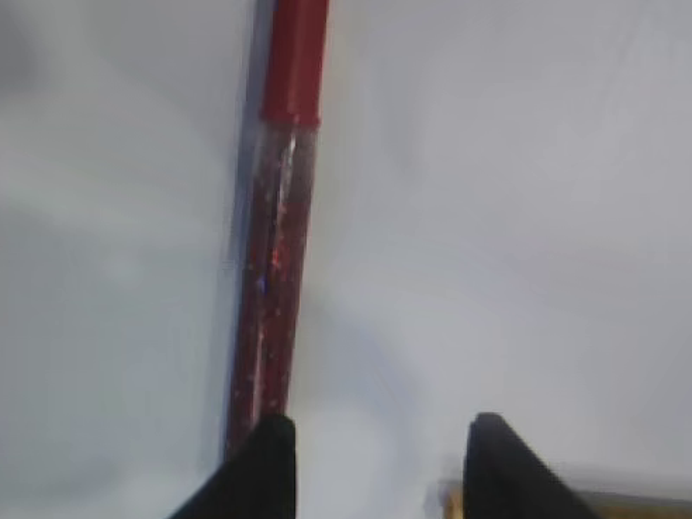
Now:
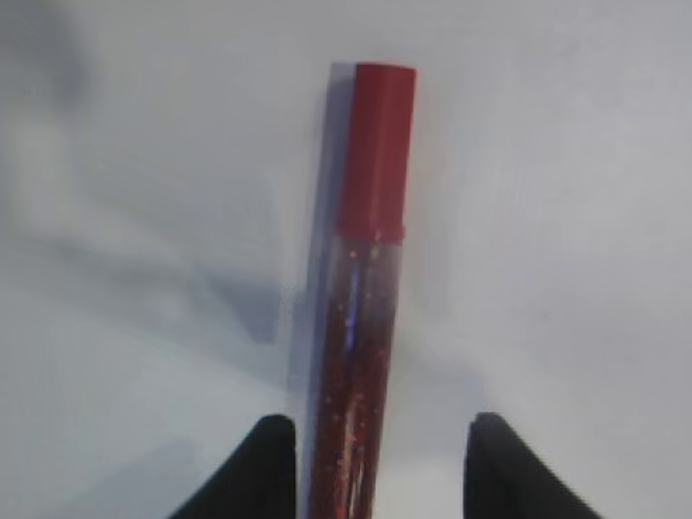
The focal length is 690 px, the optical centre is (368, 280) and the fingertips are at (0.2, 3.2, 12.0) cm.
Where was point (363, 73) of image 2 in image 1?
out of view
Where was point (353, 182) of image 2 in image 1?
[276, 71]
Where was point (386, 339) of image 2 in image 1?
[303, 217]
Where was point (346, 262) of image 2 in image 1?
[269, 145]
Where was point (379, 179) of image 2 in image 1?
[297, 69]
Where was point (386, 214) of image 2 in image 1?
[303, 99]
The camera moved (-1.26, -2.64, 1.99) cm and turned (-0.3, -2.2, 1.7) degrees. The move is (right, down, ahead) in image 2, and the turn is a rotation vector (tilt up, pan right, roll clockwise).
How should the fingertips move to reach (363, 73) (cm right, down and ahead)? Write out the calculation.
Match in image 1: out of view, so can't triangulate
Depth ≈ 12.3 cm
Right of the camera = (x - centre x) · depth / focal length = (363 - 368) · 12.3 / 690 = -0.1 cm
Down from the camera = (y - centre y) · depth / focal length = (73 - 280) · 12.3 / 690 = -3.7 cm
Offset = (right, down, depth) - fingertips = (-0.1, -3.7, 12.3) - (0.2, 3.2, 12.0) = (-0.3, -6.9, 0.3) cm
Would the fingertips close on that exact spot? no
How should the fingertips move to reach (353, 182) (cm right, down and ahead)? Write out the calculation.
Match in image 1: (276, 71)
Lens distortion: small
With the camera's turn undone = (276, 71) rotated by (0.3, 2.2, -1.7) degrees = (297, 70)
Disparity in y = 70 - 182 = -112 px
Pixels from centre = 70 - 280 = -210 px
Depth = (focal length · move down - pixels from centre · move ahead) / disparity = (690 · (-2.64) - (-210) · 1.99) / (-112) = (-1821.6 - (-417.9)) / (-112) = -1403.7 / (-112) = 12.5 cm
Right of the camera = (x - centre x) · depth / focal length = (353 - 368) · 12.5 / 690 = -0.3 cm
Down from the camera = (y - centre y) · depth / focal length = (182 - 280) · 12.5 / 690 = -1.8 cm
Offset = (right, down, depth) - fingertips = (-0.3, -1.8, 12.5) - (0.2, 3.2, 12.0) = (-0.5, -5.0, 0.5) cm
Would the fingertips close on that exact spot? no
